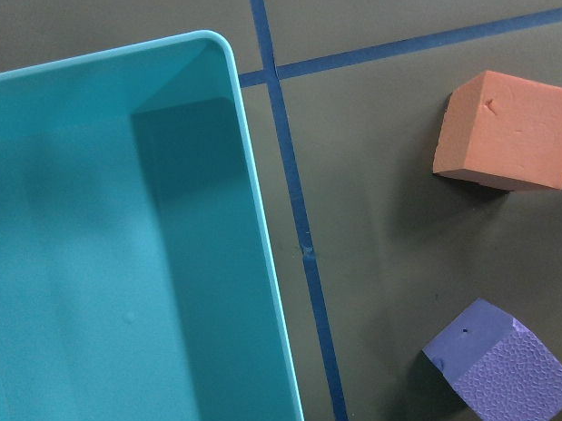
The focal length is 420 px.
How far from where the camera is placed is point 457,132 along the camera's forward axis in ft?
0.918

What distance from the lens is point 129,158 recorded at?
31.3 centimetres

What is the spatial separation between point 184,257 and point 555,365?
25.7cm

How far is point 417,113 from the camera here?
1.024ft

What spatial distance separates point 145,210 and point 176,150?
0.166ft

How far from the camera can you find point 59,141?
0.312m

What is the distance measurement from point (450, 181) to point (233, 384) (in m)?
0.225

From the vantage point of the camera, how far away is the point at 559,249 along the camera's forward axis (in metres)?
0.317

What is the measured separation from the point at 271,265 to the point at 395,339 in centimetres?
15.4

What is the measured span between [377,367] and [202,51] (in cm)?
25.5

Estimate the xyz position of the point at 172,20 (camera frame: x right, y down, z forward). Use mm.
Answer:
(-80, -140, 310)

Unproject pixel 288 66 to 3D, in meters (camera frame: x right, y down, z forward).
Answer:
(0.005, -0.106, 0.312)

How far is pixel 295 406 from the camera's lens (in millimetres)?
225

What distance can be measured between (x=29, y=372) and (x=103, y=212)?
0.138 meters

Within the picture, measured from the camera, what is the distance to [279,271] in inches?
12.55

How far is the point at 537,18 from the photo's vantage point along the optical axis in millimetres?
309

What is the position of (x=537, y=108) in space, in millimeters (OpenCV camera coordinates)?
(155, -62, 255)

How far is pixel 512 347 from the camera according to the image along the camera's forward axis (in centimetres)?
26.4
